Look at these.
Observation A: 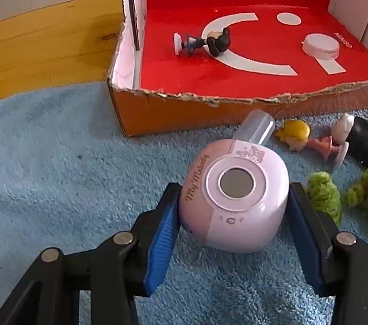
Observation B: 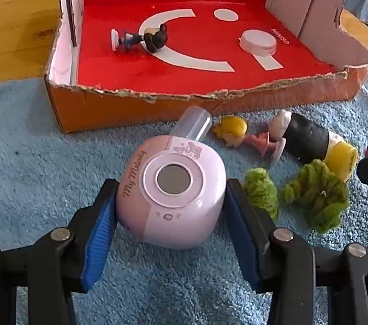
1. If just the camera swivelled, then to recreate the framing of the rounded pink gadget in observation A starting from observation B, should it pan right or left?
Left
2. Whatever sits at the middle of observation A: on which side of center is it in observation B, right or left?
Left
